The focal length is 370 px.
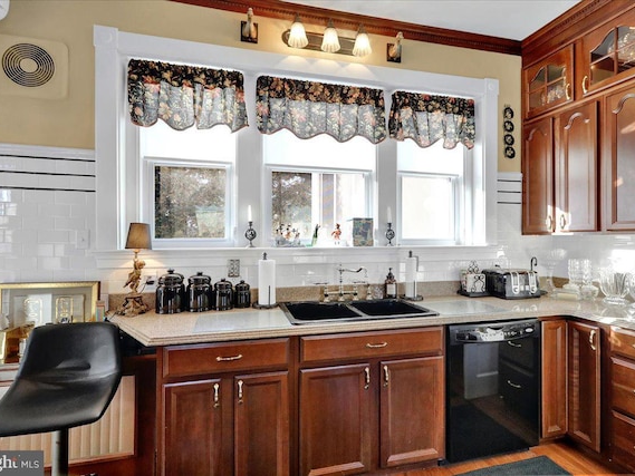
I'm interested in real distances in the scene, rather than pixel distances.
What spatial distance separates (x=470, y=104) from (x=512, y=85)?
46 centimetres

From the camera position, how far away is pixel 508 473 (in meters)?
2.12

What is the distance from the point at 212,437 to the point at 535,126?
320 centimetres

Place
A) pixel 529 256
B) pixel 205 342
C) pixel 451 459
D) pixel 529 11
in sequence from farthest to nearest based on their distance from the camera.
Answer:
pixel 529 256
pixel 529 11
pixel 451 459
pixel 205 342

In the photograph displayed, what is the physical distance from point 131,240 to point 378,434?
70.1 inches

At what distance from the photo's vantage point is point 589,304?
2.50 metres

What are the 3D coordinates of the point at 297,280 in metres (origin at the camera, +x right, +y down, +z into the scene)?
(-0.14, 0.30, 2.63)

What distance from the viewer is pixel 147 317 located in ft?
7.10

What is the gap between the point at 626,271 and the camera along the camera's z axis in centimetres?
260

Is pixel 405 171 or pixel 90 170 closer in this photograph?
pixel 90 170

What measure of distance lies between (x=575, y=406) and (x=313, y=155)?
2427 mm

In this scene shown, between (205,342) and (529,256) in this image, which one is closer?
(205,342)

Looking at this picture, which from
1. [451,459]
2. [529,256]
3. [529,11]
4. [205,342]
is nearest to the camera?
[205,342]

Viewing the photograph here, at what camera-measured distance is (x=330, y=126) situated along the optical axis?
2682mm

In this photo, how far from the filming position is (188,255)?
2425 millimetres

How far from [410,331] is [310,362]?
598 mm

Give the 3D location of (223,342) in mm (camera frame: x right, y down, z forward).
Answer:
(-465, 522, 1838)

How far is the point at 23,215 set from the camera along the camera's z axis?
2.20 metres

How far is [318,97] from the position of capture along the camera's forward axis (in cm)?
266

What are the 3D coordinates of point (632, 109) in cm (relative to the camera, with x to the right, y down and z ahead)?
(196, -80, 225)

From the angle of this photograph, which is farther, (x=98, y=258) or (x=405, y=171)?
(x=405, y=171)

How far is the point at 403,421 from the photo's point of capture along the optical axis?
209 centimetres

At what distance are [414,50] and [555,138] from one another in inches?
50.4
